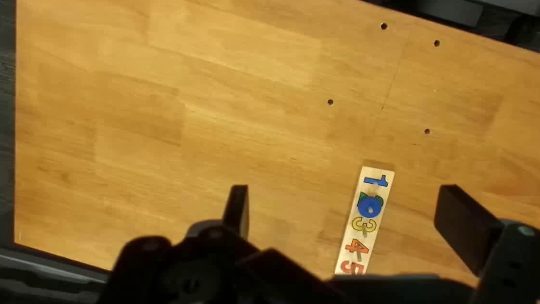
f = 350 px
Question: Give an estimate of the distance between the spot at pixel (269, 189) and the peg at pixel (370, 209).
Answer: ~177 mm

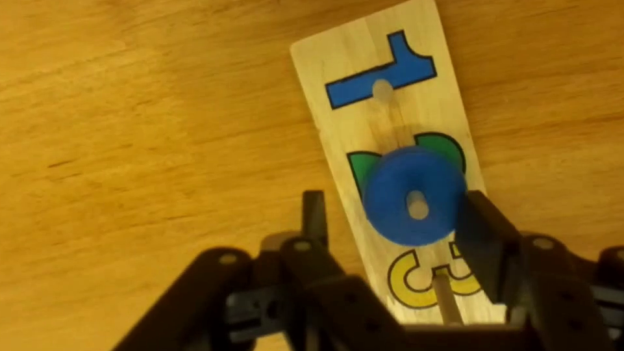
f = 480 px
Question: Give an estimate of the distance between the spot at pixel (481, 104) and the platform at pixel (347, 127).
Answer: ~53 mm

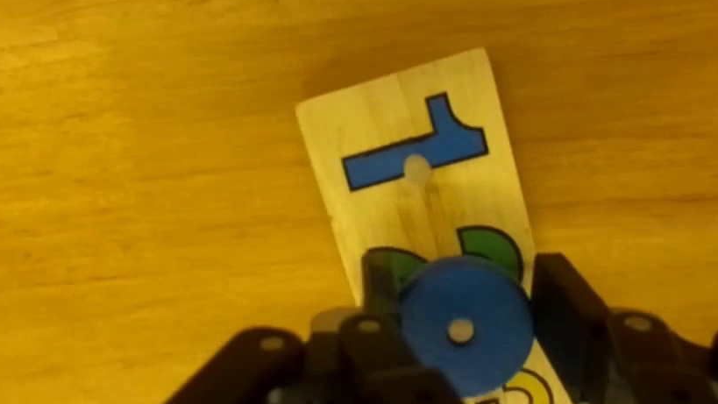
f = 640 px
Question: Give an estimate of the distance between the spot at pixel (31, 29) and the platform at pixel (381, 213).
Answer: ~114 mm

